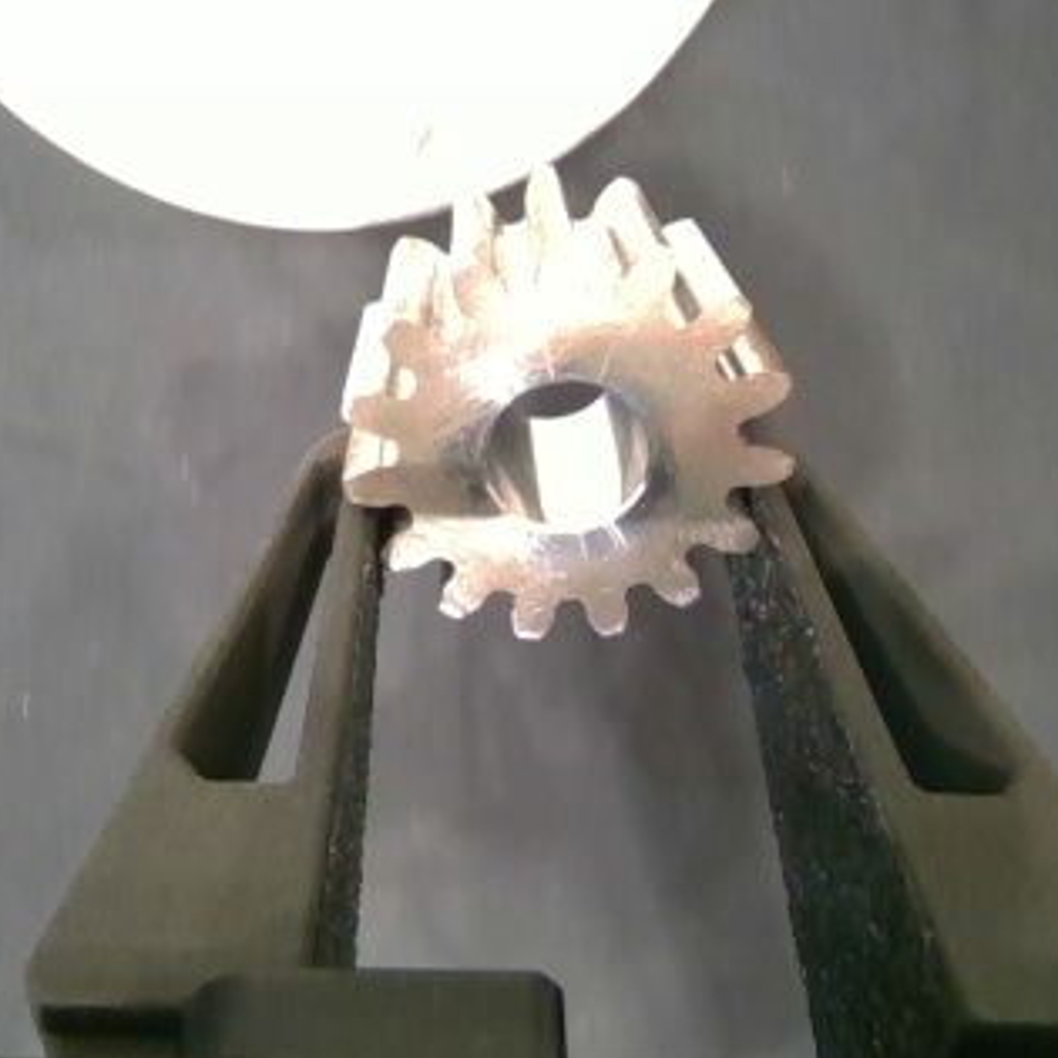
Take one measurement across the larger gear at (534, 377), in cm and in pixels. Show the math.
Physical size: about 4.3 cm
Edges: (452, 240), (670, 603)
Size in the image = sqrt((670 - 452)^2 + (603 - 240)^2) = 423 px
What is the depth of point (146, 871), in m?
0.070
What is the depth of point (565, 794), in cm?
23.1
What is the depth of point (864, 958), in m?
0.079
